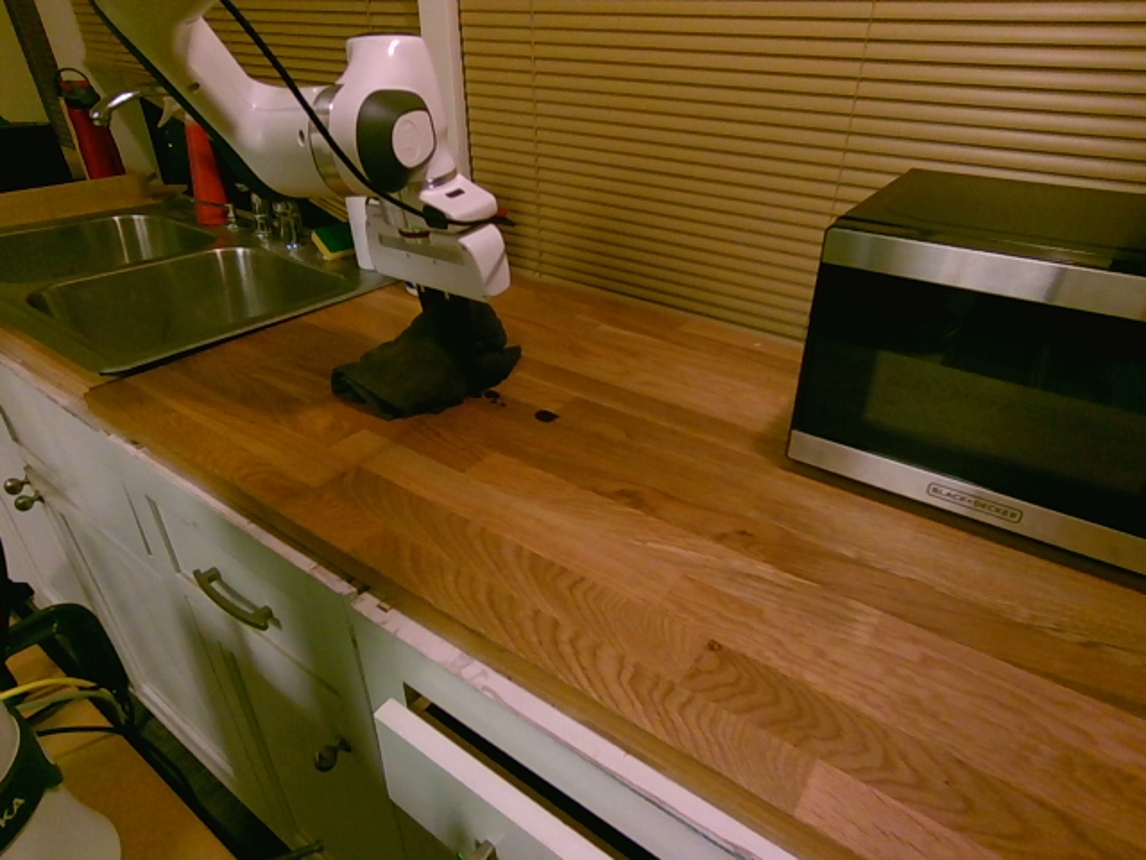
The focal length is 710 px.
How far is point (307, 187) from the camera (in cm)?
63.7
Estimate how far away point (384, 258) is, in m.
0.821
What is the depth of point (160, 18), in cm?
46.2
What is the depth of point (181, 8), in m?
0.449
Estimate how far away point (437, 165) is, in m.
0.704
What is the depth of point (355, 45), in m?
0.634
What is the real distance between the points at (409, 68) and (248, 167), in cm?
17.0
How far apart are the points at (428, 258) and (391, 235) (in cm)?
6.4
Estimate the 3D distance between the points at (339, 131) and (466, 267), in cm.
18.4
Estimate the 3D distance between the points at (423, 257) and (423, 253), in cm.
0.4
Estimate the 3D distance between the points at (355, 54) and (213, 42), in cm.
11.5
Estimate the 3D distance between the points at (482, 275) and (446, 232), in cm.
5.5
